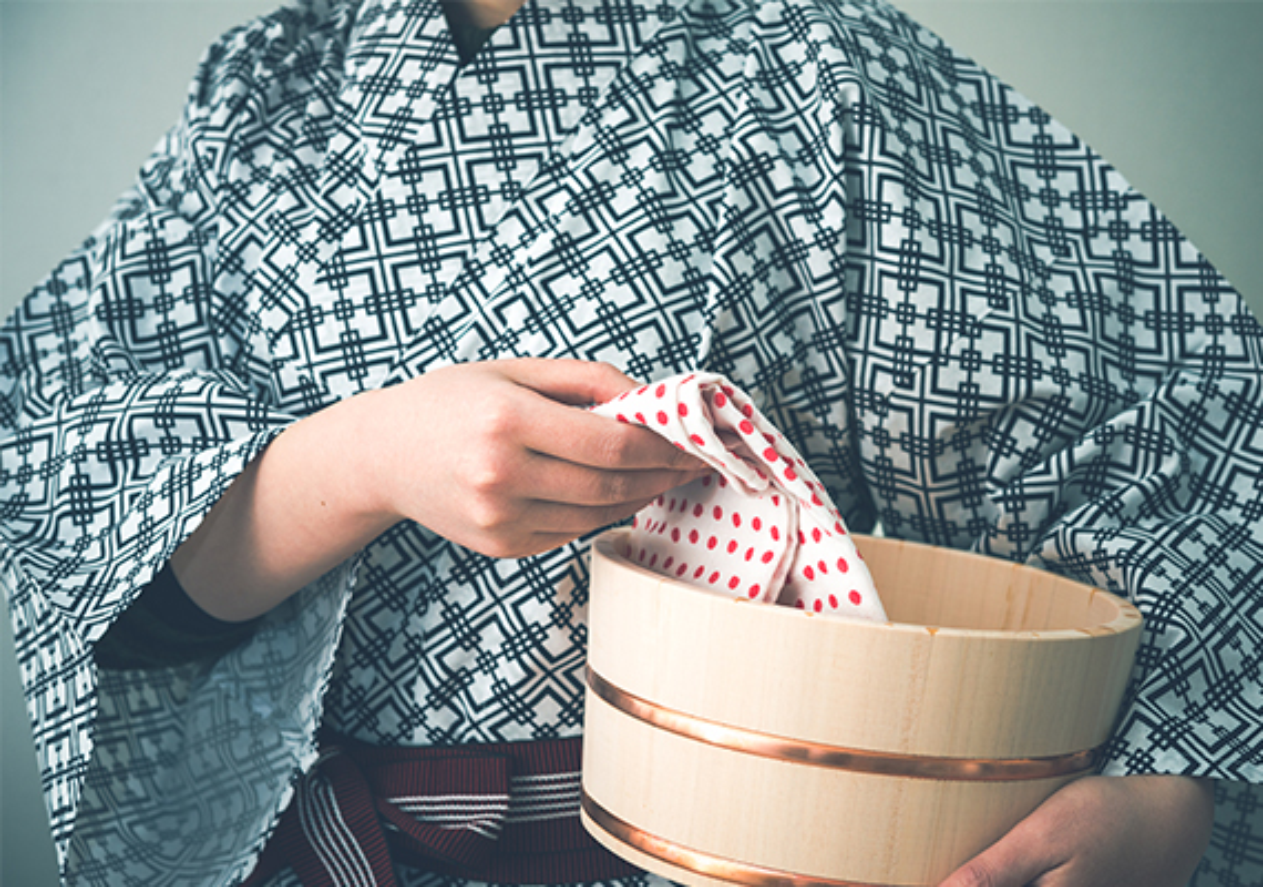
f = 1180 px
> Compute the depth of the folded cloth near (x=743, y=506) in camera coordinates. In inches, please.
21.1 in.
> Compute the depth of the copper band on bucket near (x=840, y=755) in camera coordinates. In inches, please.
17.7 in.
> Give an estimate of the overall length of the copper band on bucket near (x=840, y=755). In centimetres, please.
19.6 cm.
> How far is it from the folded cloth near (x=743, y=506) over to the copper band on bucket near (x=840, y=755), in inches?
5.0 in.
